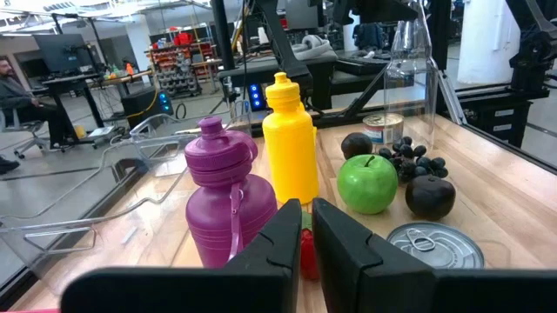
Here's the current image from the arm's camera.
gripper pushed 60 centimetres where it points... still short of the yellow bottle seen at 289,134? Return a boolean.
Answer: False
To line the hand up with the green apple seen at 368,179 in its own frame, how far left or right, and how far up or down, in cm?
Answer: The alignment correction needed for the green apple seen at 368,179 in the gripper's own frame is 10.1 centimetres right and 9.2 centimetres down.
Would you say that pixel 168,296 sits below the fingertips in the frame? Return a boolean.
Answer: True.
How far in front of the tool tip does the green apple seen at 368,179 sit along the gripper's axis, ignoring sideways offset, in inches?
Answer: The forward distance from the fingertips along the approach axis to the green apple seen at 368,179 is 9.2 inches.
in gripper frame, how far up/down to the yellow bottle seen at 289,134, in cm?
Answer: The up/down offset of the yellow bottle seen at 289,134 from the tool axis, in the end effector's frame, is 4.5 centimetres down.
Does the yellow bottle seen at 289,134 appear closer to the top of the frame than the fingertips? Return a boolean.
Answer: True.
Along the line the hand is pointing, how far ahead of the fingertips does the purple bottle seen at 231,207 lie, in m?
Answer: The forward distance from the fingertips along the approach axis to the purple bottle seen at 231,207 is 0.076 metres.
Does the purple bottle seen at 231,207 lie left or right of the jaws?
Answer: With respect to the fingers, the purple bottle seen at 231,207 is located on the left.
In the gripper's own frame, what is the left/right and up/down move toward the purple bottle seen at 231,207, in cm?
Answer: To line the gripper up with the purple bottle seen at 231,207 in its own frame, it should move 4.5 centimetres left and 4.3 centimetres down.
